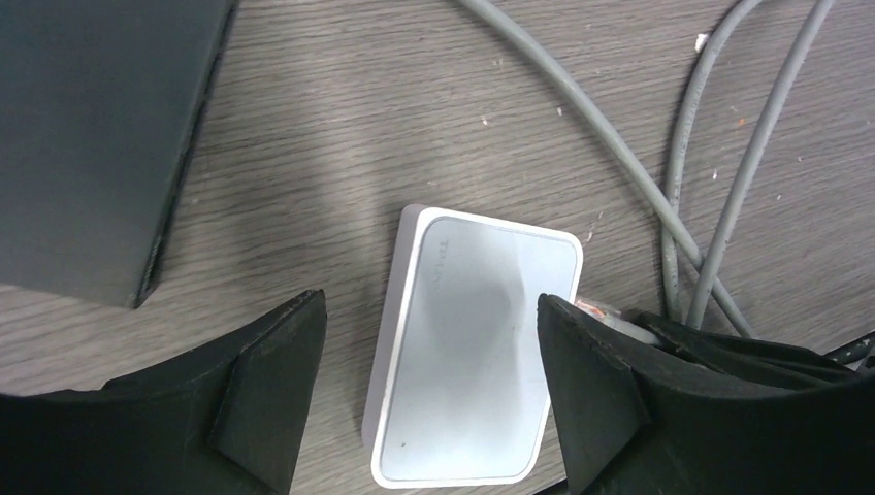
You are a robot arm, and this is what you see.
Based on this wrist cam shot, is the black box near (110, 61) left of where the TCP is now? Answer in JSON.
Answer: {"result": true}
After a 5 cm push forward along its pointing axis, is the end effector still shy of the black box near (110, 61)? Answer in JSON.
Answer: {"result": false}
